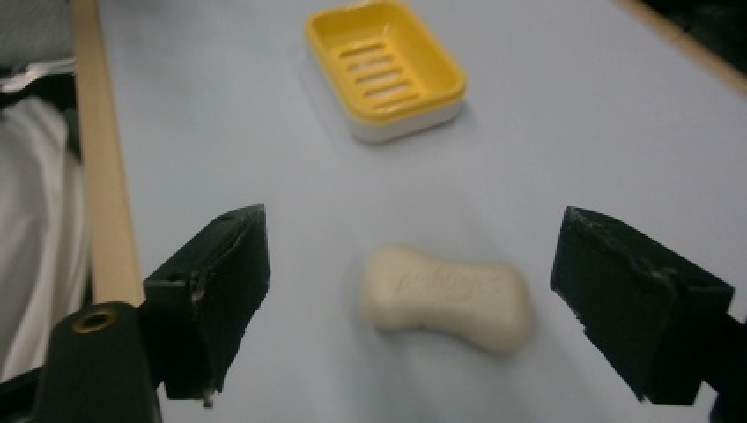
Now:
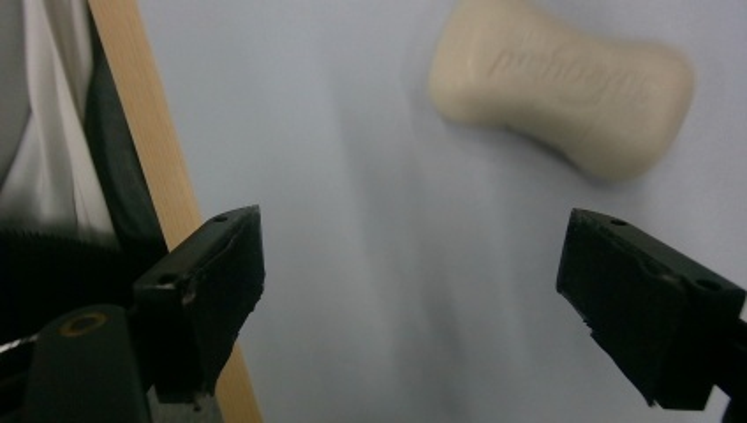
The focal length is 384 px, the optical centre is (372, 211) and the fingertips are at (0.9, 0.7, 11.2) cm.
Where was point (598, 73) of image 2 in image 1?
[465, 280]
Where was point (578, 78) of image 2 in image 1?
[454, 285]
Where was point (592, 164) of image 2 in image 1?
[487, 340]
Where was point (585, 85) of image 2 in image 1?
[460, 288]
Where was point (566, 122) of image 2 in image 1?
[456, 313]
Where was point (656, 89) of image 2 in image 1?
[502, 284]
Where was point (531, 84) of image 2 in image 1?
[426, 292]
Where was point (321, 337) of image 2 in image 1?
out of view
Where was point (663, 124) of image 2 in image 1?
[516, 304]
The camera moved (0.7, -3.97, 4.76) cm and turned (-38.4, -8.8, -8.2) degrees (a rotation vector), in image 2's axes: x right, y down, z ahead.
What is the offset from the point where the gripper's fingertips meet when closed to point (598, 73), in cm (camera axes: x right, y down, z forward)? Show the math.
Match in image 1: (465, 280)
Lens distortion: small
With the camera's turn undone = (465, 280) rotated by (38.4, 8.8, 8.2) degrees = (554, 23)
Parallax in y = 23 − 73 = -50 px
Pixels from centre = 23 − 211 = -188 px
Depth = (focal length × move down − pixels from centre × move ahead) / parallax = (384 × (-3.97) − (-188) × 4.76) / (-50) = (-1524.48 − (-894.88)) / (-50) = -629.6 / (-50) = 12.6 cm
Right of the camera = (x − centre x) × depth / focal length = (598 − 372) × 12.6 / 384 = 7.4 cm
Down from the camera = (y − centre y) × depth / focal length = (73 − 211) × 12.6 / 384 = -4.5 cm
Offset = (right, down, depth) − fingertips = (7.4, -4.5, 12.6) − (0.9, 0.7, 11.2) = (6.5, -5.2, 1.4) cm
Between the fingers? no
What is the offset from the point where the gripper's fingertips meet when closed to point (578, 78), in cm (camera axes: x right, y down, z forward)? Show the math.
Match in image 1: (454, 285)
Lens distortion: small
With the camera's turn undone = (454, 285) rotated by (38.4, 8.8, 8.2) degrees = (539, 27)
Parallax in y = 27 − 78 = -51 px
Pixels from centre = 27 − 211 = -184 px
Depth = (focal length × move down − pixels from centre × move ahead) / parallax = (384 × (-3.97) − (-184) × 4.76) / (-51) = (-1524.48 − (-875.84)) / (-51) = -648.64 / (-51) = 12.7 cm
Right of the camera = (x − centre x) × depth / focal length = (578 − 372) × 12.7 / 384 = 6.8 cm
Down from the camera = (y − centre y) × depth / focal length = (78 − 211) × 12.7 / 384 = -4.4 cm
Offset = (right, down, depth) − fingertips = (6.8, -4.4, 12.7) − (0.9, 0.7, 11.2) = (5.9, -5.1, 1.5) cm
Between the fingers? no
